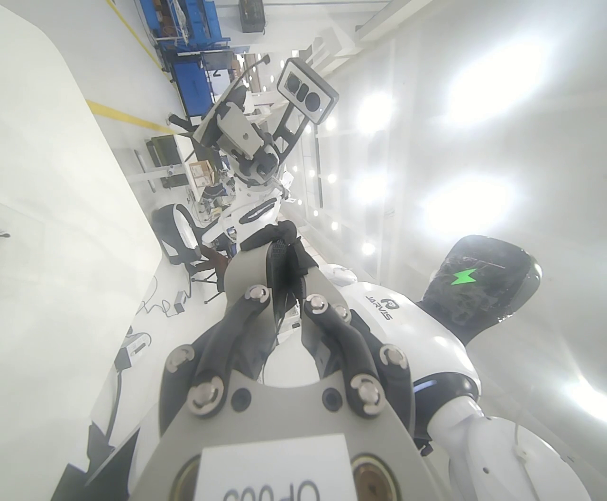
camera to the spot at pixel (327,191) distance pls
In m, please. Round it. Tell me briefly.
6.7 meters or so.
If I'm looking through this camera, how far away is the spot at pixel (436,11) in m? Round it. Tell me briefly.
Roughly 3.4 meters from the viewpoint.
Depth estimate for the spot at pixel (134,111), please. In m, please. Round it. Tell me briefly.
Depth: 2.7 meters.
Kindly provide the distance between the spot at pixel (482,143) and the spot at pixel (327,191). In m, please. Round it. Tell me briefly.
About 3.9 meters.
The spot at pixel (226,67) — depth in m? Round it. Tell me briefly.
About 5.3 meters from the camera.
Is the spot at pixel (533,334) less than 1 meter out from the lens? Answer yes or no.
no
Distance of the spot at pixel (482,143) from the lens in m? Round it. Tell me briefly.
Estimated at 3.2 meters.
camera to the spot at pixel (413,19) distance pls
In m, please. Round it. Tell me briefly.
It's about 3.7 meters away.
